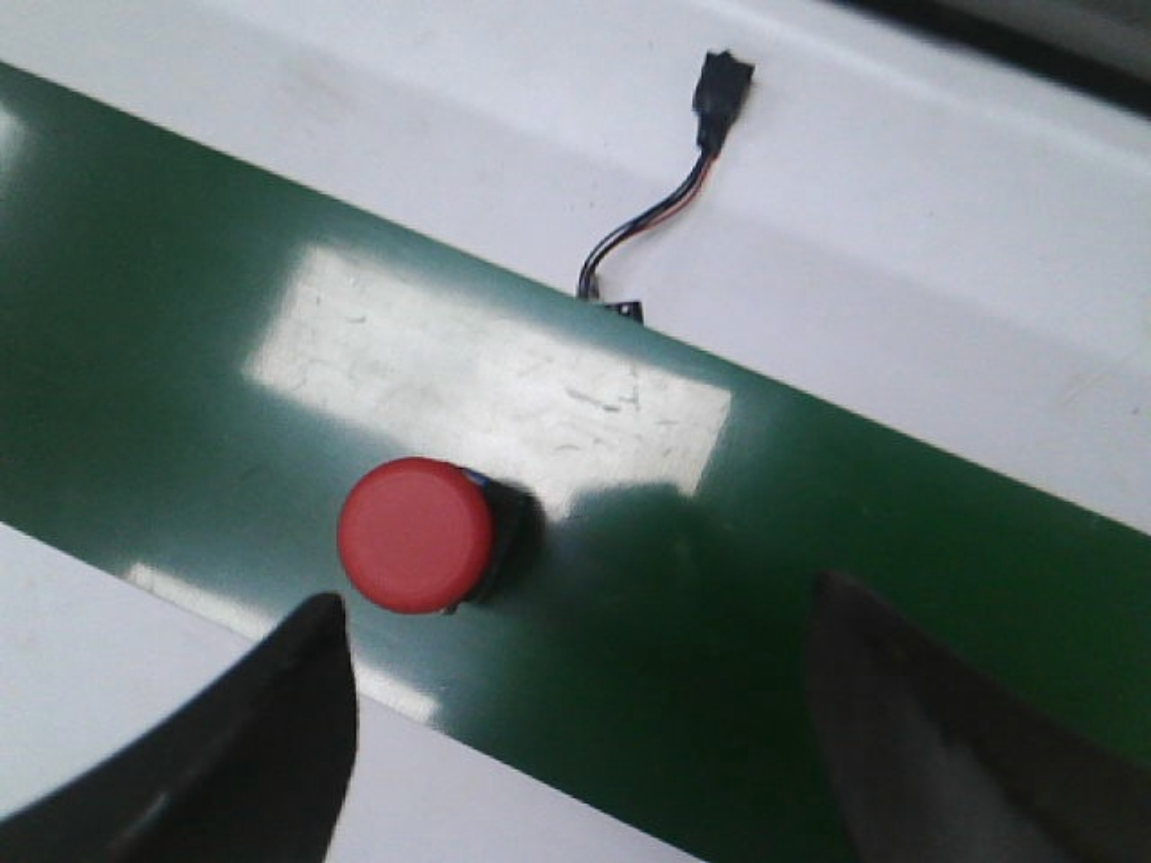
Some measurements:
Not the length, the width: how wide is the red button? Reply in plain English.
31 millimetres or so.

Looking at this photo, what's the depth of the red button? Reply in plain English.
Around 179 millimetres.

